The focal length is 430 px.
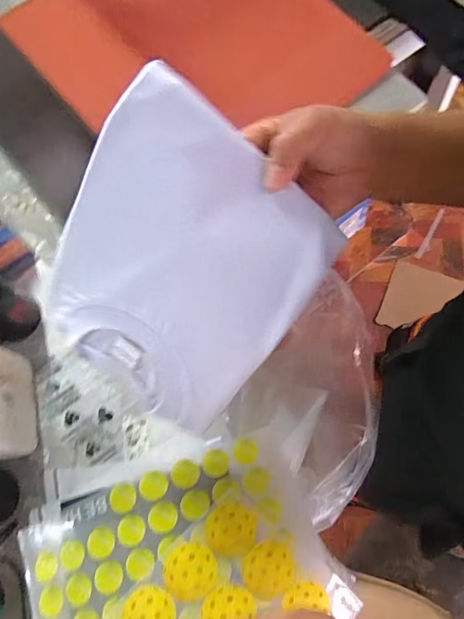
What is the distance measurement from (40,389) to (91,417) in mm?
90

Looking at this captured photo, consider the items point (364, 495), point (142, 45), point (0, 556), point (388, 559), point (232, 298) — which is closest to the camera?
point (232, 298)

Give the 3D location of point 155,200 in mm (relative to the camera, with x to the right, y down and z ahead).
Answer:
(-53, -75, 330)

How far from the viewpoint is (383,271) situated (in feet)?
4.724

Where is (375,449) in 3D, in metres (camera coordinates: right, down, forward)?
(0.233, 0.227, 0.638)

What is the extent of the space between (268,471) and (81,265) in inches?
12.86

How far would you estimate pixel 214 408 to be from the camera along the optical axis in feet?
1.196

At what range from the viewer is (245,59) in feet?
2.327

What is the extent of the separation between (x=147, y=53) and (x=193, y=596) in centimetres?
74.7

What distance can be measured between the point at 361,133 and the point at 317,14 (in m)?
0.468

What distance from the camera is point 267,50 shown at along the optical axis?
700 mm

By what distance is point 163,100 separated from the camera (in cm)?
31.3

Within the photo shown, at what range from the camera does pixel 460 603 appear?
1.038 m

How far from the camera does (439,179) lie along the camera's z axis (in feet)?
1.172

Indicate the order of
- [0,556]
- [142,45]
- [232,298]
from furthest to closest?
1. [142,45]
2. [0,556]
3. [232,298]

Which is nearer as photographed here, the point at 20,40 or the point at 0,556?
the point at 0,556

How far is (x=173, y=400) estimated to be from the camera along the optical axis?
0.382 metres

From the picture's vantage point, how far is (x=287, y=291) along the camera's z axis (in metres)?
0.328

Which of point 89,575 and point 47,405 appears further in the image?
point 47,405

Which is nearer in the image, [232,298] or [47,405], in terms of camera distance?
[232,298]

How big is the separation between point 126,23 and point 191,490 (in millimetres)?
672

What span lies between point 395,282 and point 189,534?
118.4cm

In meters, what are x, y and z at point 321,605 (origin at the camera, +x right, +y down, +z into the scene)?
(0.103, 0.344, 0.440)
